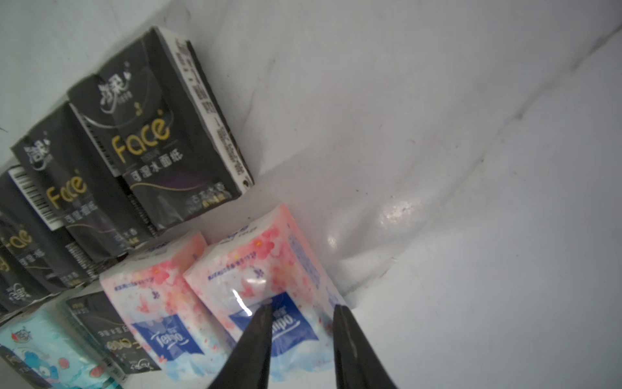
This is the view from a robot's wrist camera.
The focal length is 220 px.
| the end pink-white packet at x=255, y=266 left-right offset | Left by 20 mm |
